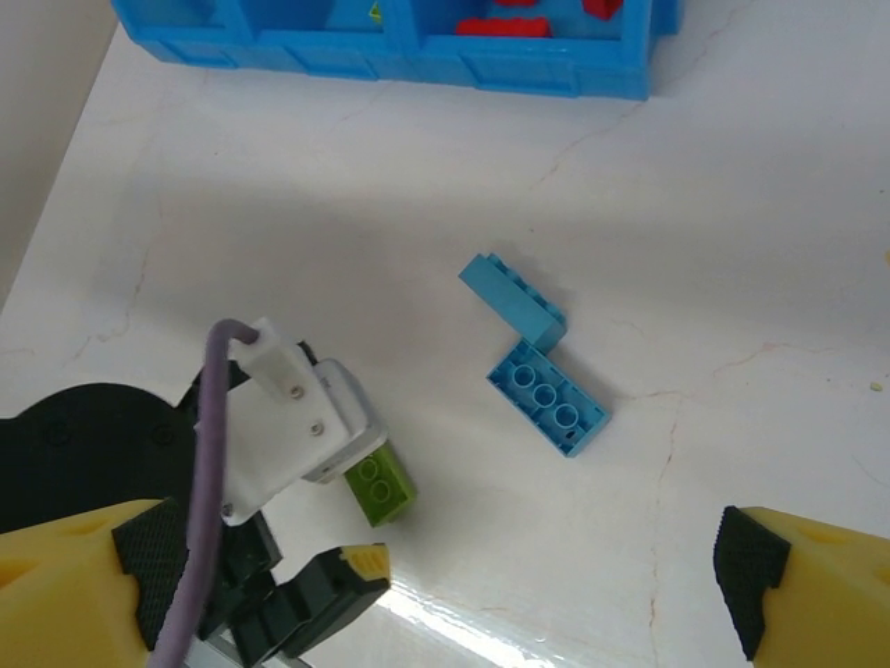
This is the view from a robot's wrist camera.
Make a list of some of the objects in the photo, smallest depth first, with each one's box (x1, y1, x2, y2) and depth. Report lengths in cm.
blue toy brick: [460, 253, 566, 353], 30.0 cm
blue toy brick: [488, 341, 610, 458], 30.2 cm
blue plastic bin: [113, 0, 683, 99], 33.9 cm
red toy brick: [456, 17, 552, 38], 35.8 cm

